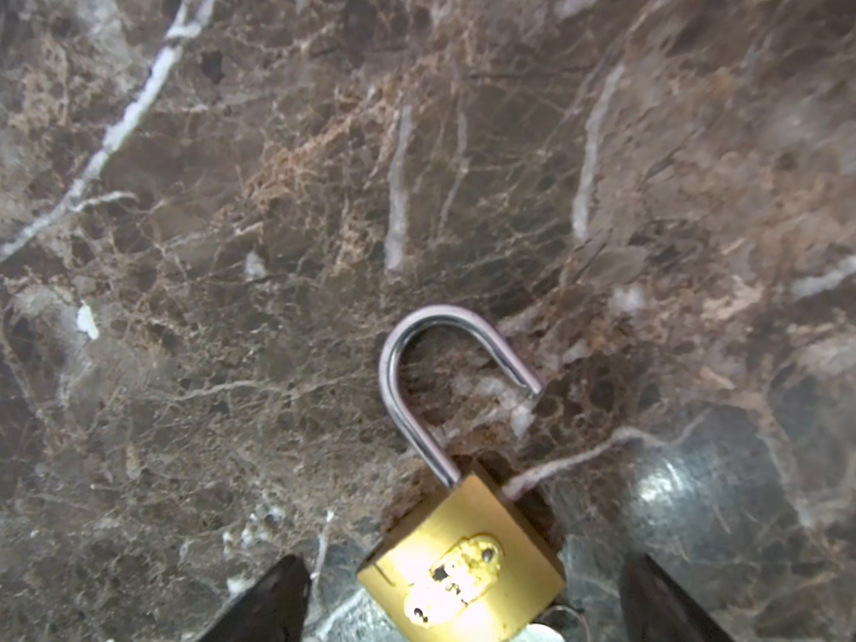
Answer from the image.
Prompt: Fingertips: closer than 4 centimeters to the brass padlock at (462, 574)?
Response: Yes

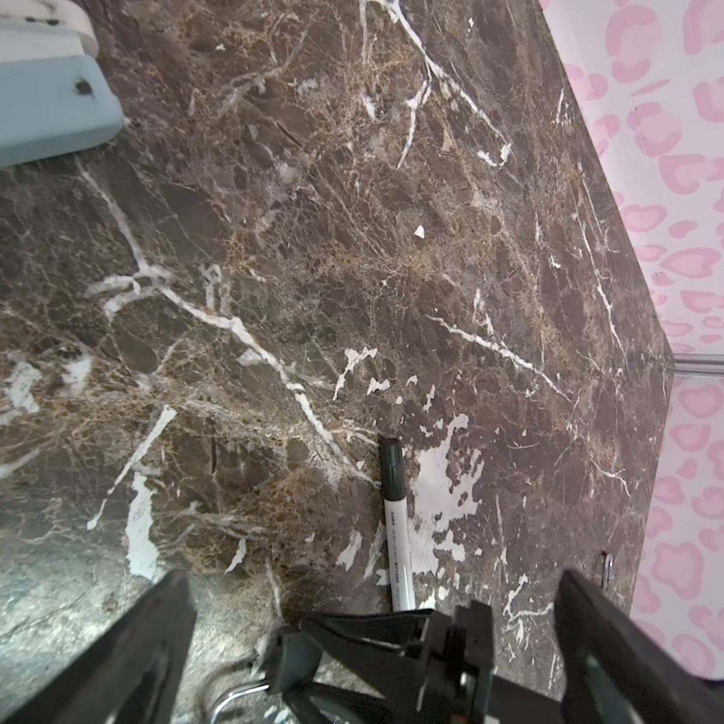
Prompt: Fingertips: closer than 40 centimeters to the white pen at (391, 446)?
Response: Yes

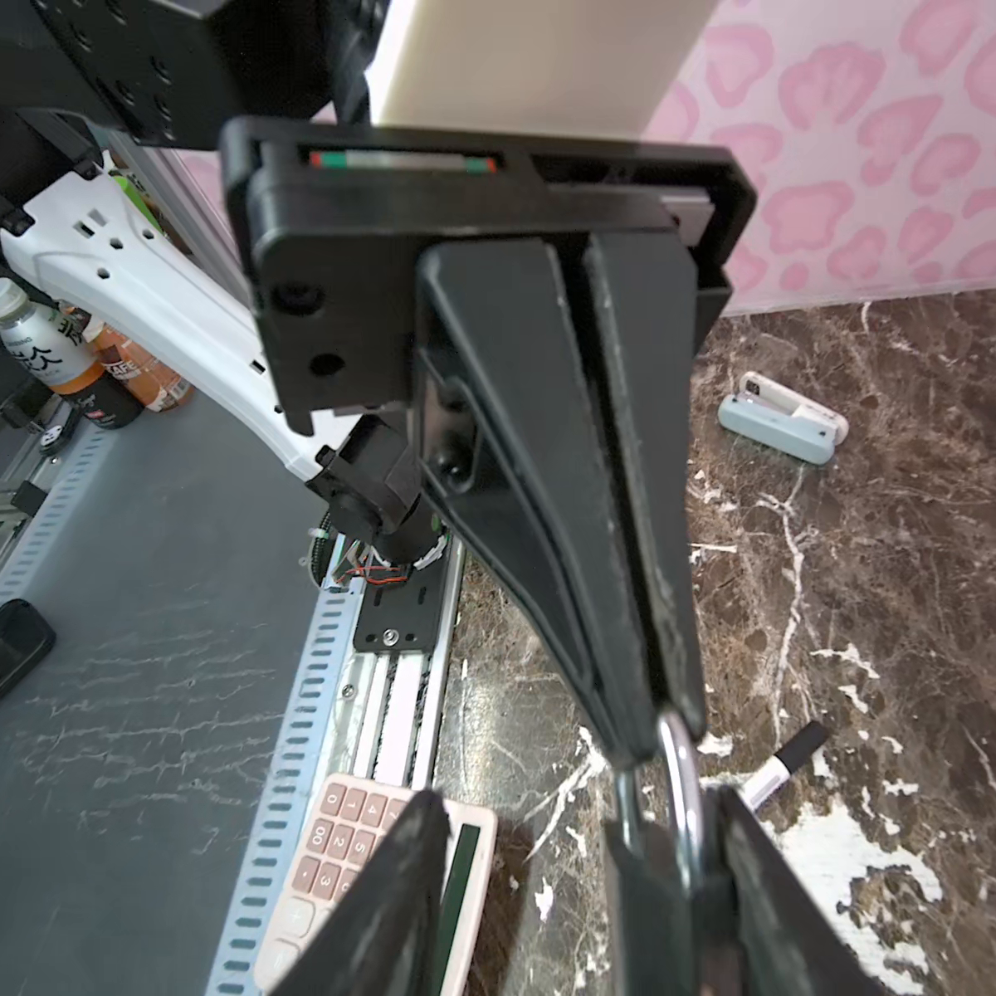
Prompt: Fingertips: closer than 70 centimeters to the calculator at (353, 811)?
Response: Yes

